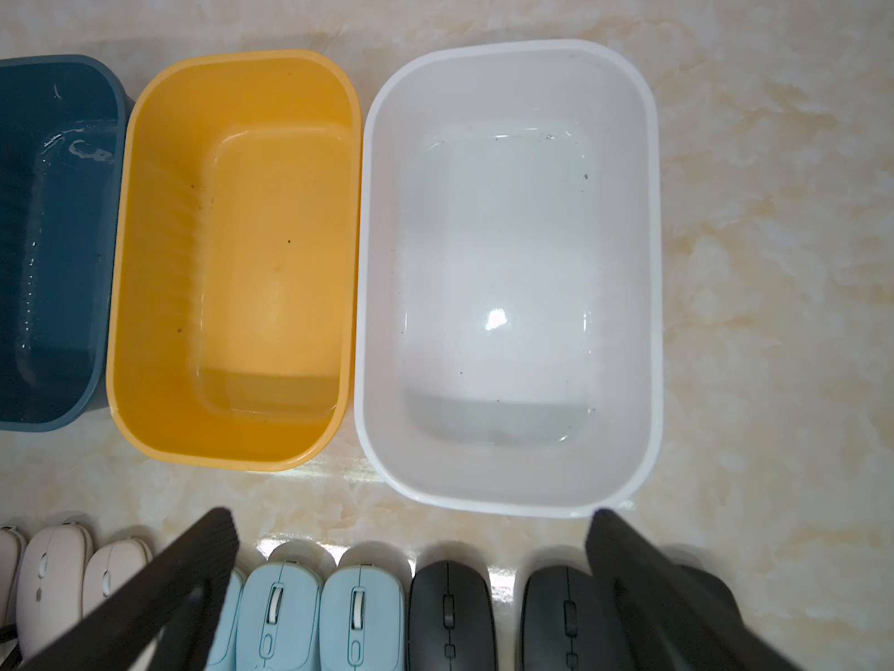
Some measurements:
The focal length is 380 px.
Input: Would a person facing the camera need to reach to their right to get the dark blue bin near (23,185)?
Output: yes
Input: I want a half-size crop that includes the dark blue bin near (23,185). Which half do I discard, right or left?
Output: right
